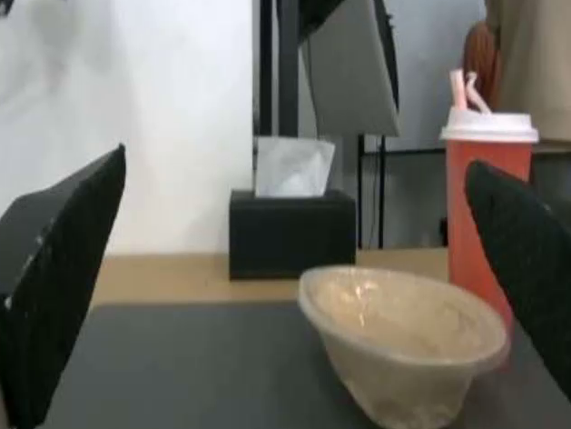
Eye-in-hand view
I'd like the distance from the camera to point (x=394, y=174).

Approx. 2721 mm.

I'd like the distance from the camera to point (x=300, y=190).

Approx. 721 mm.

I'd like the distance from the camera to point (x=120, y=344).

Approx. 479 mm.

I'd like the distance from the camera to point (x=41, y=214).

Approx. 94 mm.

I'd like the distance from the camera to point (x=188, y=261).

Approx. 765 mm.

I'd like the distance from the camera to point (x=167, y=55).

Approx. 785 mm.

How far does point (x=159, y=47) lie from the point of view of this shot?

Approx. 782 mm.

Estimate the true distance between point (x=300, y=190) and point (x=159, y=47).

Approx. 330 mm.

